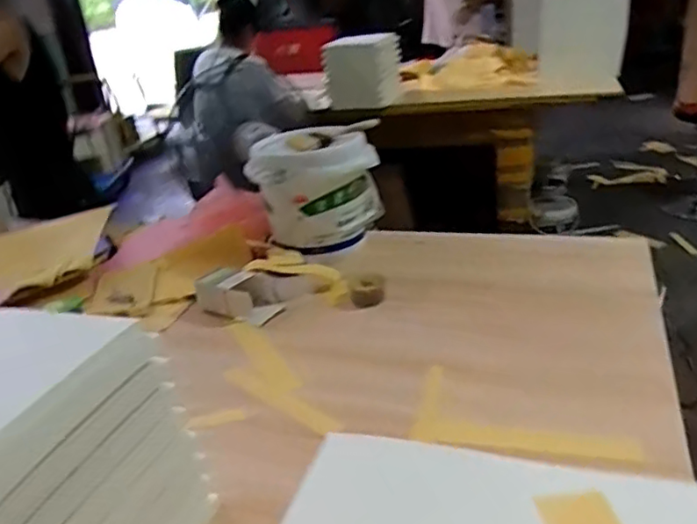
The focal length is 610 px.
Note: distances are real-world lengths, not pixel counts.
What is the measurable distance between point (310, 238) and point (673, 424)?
2.619 ft

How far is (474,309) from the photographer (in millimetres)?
1198

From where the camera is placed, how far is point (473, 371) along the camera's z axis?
3.284 ft

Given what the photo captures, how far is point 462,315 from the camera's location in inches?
46.38

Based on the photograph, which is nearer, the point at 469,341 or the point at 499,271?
the point at 469,341

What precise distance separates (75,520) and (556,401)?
68.1cm

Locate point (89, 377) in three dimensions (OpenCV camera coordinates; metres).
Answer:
(-0.249, 0.111, 0.590)

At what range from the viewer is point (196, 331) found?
3.904 feet

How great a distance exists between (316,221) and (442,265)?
0.296 meters

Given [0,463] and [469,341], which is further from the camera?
[469,341]

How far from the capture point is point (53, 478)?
1.806ft

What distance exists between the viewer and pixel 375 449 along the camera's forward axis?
0.543 metres

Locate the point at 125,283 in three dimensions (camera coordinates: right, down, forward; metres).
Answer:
(-0.485, 0.047, 1.340)

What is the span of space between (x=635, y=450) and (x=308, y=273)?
0.731 meters

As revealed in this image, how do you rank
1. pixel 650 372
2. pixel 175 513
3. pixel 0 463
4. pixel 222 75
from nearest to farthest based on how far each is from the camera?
pixel 0 463 → pixel 175 513 → pixel 650 372 → pixel 222 75

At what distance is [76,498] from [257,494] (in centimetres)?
29.6

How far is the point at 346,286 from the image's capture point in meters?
1.300

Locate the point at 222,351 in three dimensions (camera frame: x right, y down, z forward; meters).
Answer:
(-0.226, 0.160, 1.103)

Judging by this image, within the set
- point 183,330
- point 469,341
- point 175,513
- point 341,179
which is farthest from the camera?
point 341,179

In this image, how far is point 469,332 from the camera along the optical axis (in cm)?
111.4

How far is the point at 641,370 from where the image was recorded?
0.947 m

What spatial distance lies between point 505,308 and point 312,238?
44.8cm
